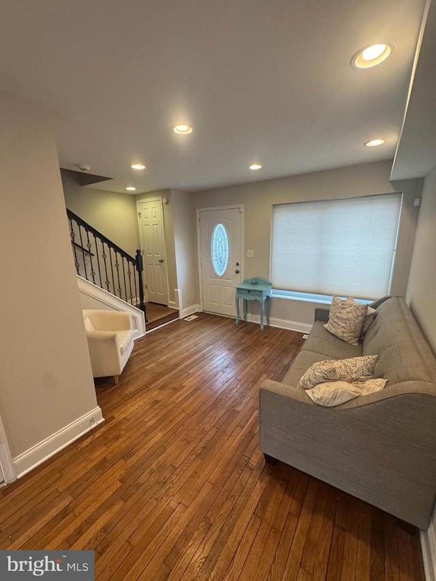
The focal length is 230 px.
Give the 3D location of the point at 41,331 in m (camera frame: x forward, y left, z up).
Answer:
(1.61, 1.22, -0.28)

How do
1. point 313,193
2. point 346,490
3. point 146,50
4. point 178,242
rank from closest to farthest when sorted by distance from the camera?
point 146,50, point 346,490, point 313,193, point 178,242

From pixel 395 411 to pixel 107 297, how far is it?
323 cm

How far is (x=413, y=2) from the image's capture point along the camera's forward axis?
886 mm

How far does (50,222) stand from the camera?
1.60m

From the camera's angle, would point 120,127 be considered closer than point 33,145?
No

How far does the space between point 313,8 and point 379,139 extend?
1738 mm

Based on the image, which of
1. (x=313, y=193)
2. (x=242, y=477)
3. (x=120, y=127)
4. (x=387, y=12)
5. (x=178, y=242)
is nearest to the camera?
(x=387, y=12)

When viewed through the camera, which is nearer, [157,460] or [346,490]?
[346,490]

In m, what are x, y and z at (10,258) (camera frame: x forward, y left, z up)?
(1.44, 1.28, 0.20)

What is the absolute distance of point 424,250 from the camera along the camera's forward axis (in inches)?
88.5

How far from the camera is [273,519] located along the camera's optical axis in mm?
1323

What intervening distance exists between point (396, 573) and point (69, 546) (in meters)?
1.62

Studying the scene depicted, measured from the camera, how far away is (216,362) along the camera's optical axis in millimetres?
3025

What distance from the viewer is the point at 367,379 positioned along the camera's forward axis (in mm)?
1453

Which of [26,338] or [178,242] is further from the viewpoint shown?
[178,242]

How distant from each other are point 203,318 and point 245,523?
138 inches

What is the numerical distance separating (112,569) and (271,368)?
6.86 ft

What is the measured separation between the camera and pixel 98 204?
167 inches

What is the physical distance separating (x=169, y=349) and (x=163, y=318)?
1.04 meters

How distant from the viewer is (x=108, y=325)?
2.93m

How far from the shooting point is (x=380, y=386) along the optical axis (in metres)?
1.28

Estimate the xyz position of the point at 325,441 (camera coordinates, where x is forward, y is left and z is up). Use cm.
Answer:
(132, -61, -85)
